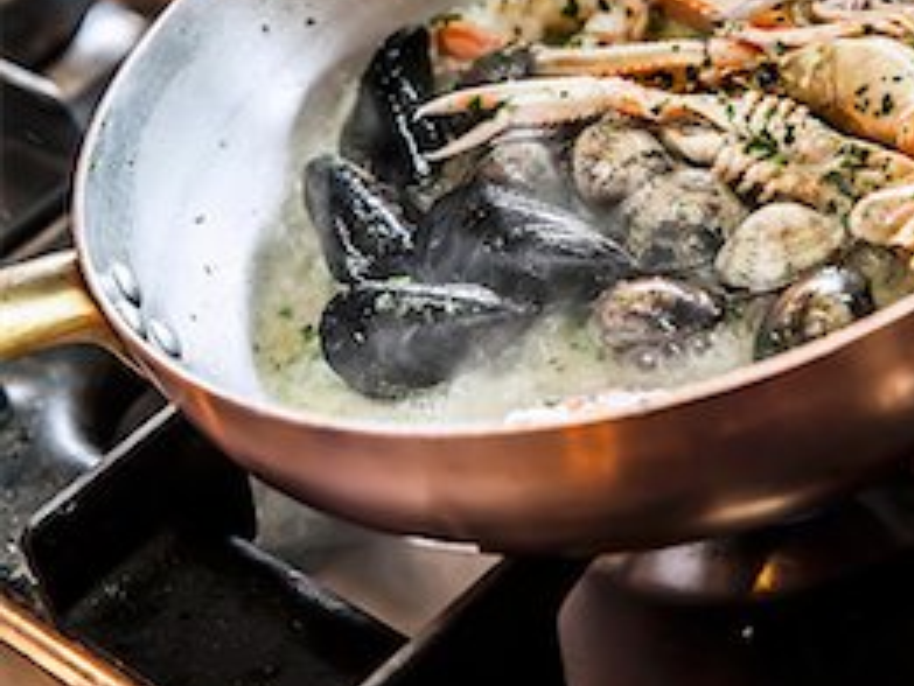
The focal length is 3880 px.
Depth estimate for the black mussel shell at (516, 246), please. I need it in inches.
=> Maybe 43.3 inches.
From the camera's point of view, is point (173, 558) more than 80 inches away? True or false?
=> False.
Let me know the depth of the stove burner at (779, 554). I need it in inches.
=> 43.8 inches or so.
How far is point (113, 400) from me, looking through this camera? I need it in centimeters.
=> Its depth is about 123.1 centimeters.
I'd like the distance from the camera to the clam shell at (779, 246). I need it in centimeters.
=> 108.2 centimeters from the camera.
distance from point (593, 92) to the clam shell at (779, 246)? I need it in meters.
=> It comes to 0.102 meters.
